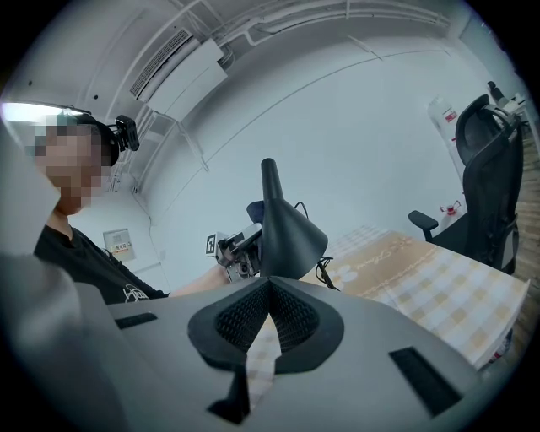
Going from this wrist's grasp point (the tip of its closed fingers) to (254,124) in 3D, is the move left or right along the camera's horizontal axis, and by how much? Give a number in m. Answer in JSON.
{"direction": "left", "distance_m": 0.145}

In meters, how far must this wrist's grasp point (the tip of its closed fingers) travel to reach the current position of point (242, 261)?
0.227

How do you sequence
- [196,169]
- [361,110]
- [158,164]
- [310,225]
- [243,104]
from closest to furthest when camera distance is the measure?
[310,225]
[361,110]
[243,104]
[196,169]
[158,164]

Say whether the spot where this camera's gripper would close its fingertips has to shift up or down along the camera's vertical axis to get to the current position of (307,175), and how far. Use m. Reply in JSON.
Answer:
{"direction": "up", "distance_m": 0.374}

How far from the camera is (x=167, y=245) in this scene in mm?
1799

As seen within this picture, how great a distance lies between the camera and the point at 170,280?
1880 mm

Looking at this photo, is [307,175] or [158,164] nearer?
[307,175]

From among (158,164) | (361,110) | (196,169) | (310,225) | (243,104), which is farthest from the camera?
(158,164)

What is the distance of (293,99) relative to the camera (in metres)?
1.012

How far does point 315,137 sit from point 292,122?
0.894 feet

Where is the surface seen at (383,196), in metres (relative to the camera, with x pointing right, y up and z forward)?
(0.915, 0.142, 0.811)

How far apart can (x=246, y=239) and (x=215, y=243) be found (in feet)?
0.318

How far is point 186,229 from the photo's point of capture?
1.573 m

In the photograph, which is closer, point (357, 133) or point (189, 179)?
point (357, 133)

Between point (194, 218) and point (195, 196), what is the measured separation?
294mm

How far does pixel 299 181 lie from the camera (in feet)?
3.451

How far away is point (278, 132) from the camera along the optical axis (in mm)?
1089

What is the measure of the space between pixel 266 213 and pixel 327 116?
1.236 metres

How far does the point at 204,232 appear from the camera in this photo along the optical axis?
4.797 ft

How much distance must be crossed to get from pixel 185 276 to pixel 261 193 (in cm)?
179.4

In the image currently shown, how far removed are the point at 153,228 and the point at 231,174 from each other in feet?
6.634

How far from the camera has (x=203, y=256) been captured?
1491 mm

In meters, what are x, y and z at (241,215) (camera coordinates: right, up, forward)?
(-0.275, -0.016, 1.266)

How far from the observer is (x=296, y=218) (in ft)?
0.733

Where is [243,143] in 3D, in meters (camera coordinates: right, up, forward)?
(-0.267, 0.735, 1.224)

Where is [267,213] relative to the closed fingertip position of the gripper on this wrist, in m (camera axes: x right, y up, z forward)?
(0.003, 0.055, 0.142)
